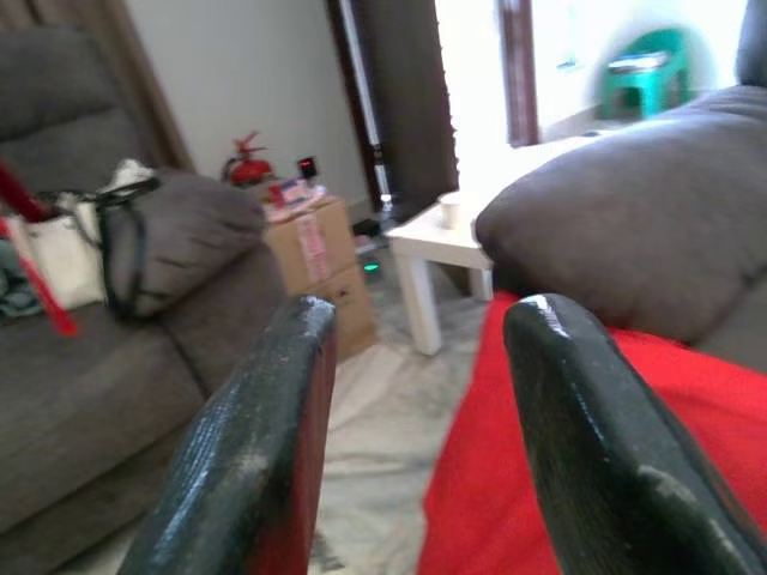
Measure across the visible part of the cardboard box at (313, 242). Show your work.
Actual size ~ 16.7 cm
Edge pixels: (299, 216), (331, 276)
Apparent size = sqrt((331 - 299)**2 + (276 - 216)**2) = 68 px
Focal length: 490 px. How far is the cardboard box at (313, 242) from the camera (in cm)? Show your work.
Depth = focal length * actual size / apparent size = 490 * 16.7 / 68 = 120.3 cm
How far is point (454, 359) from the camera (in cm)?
118.3
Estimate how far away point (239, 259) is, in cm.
85.3
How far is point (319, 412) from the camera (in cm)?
7.6
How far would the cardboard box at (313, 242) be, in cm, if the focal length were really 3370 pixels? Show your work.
Depth = focal length * actual size / apparent size = 3370 * 16.7 / 68 = 827.6 cm
